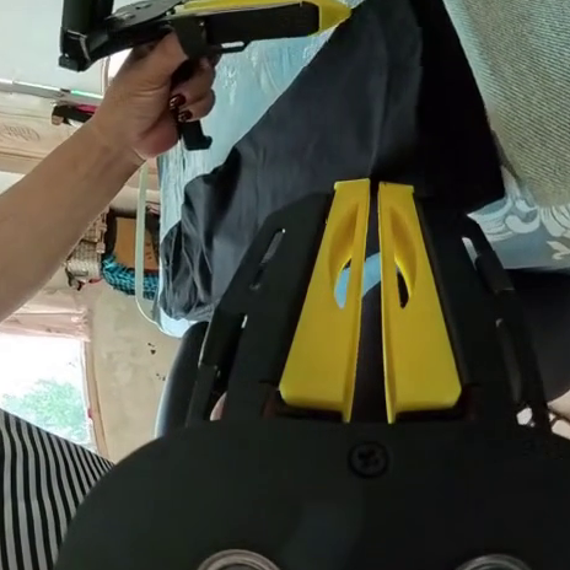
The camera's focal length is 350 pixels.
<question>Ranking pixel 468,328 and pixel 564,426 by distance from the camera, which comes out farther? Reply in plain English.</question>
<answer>Pixel 564,426 is more distant.</answer>
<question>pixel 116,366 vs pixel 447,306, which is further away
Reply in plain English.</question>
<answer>Pixel 116,366 is further away.</answer>
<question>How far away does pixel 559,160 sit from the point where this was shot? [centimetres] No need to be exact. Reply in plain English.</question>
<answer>Looks like 8 centimeters.</answer>
